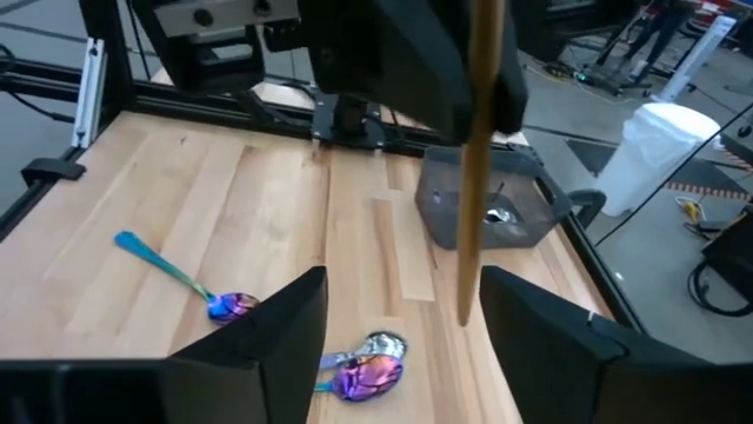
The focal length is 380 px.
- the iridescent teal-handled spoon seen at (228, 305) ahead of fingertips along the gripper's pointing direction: 0.232 m.
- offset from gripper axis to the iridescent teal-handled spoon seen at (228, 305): 0.157 m to the left and 0.165 m down.
